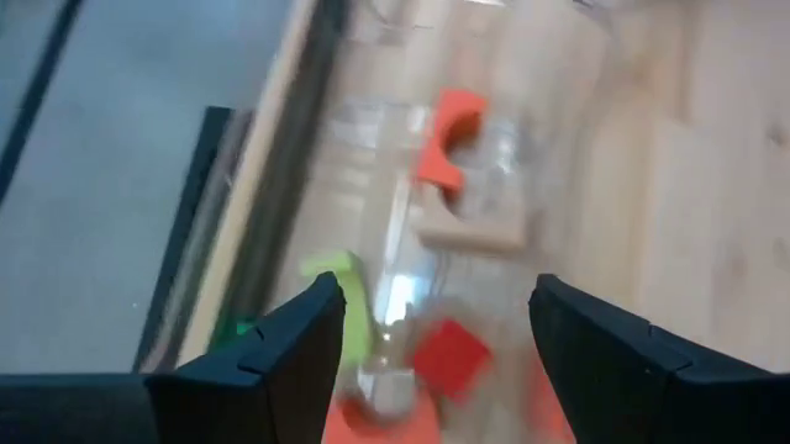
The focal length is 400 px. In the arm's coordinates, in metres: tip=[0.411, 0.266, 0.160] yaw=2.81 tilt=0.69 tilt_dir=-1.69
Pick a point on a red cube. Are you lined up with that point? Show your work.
Red cube: pixel (451, 358)
Spot straight below the gripper: (451, 321)
Error right in the picture: about -0.001 m
Error up in the picture: about -0.016 m
Picture right, in the arm's axes = (cos(yaw), sin(yaw)) = (cos(2.81), sin(2.81)) = (-0.946, 0.326)
Picture up, in the arm's axes = (-sin(yaw), cos(yaw)) = (-0.326, -0.946)
Move = error right * picture right + error up * picture up = -0.001 * (-0.946, 0.326) + (-0.016) * (-0.326, -0.946) = (0.006, 0.015) m
New position = tip + move = (0.411, 0.266) + (0.006, 0.015) = (0.417, 0.281) m
Length of the move = sqrt(0.006^2 + 0.015^2) = 0.016 m
Lined up (within 0.02 m)? 0.016 < 0.02, so yes
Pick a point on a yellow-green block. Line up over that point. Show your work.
Yellow-green block: pixel (356, 318)
Spot straight below the gripper: (451, 321)
Error right in the picture: about -0.057 m
Error up in the picture: about 0.006 m
Picture right, in the arm's axes = (cos(yaw), sin(yaw)) = (cos(2.81), sin(2.81)) = (-0.946, 0.326)
Picture up, in the arm's axes = (-sin(yaw), cos(yaw)) = (-0.326, -0.946)
Move = error right * picture right + error up * picture up = -0.057 * (-0.946, 0.326) + 0.006 * (-0.326, -0.946) = (0.052, -0.024) m
New position = tip + move = (0.411, 0.266) + (0.052, -0.024) = (0.463, 0.242) m
Length of the move = sqrt(0.052^2 + (-0.024)^2) = 0.057 m
Lined up already (within 0.02 m)? 0.057 >= 0.02, so no
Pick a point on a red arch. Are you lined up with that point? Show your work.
Red arch: pixel (447, 130)
Spot straight below the gripper: (451, 321)
Error right in the picture: about 0.001 m
Error up in the picture: about 0.114 m
Picture right, in the arm's axes = (cos(yaw), sin(yaw)) = (cos(2.81), sin(2.81)) = (-0.946, 0.326)
Picture up, in the arm's axes = (-sin(yaw), cos(yaw)) = (-0.326, -0.946)
Move = error right * picture right + error up * picture up = 0.001 * (-0.946, 0.326) + 0.114 * (-0.326, -0.946) = (-0.038, -0.108) m
New position = tip + move = (0.411, 0.266) + (-0.038, -0.108) = (0.373, 0.158) m
Length of the move = sqrt((-0.038)^2 + (-0.108)^2) = 0.114 m
Lined up (within 0.02 m)? 0.114 >= 0.02, so no
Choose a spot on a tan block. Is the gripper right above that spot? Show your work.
Tan block: pixel (475, 228)
Spot straight below the gripper: (451, 321)
Error right in the picture: about 0.014 m
Error up in the picture: about 0.052 m
Picture right, in the arm's axes = (cos(yaw), sin(yaw)) = (cos(2.81), sin(2.81)) = (-0.946, 0.326)
Picture up, in the arm's axes = (-sin(yaw), cos(yaw)) = (-0.326, -0.946)
Move = error right * picture right + error up * picture up = 0.014 * (-0.946, 0.326) + 0.052 * (-0.326, -0.946) = (-0.030, -0.045) m
New position = tip + move = (0.411, 0.266) + (-0.030, -0.045) = (0.381, 0.221) m
Length of the move = sqrt((-0.030)^2 + (-0.045)^2) = 0.054 m
Lined up (within 0.02 m)? 0.054 >= 0.02, so no
